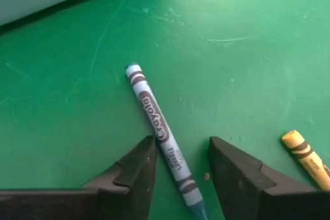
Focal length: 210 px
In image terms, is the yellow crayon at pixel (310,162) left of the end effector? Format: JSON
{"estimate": false}
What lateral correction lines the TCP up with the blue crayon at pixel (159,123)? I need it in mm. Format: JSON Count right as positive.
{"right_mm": -12}
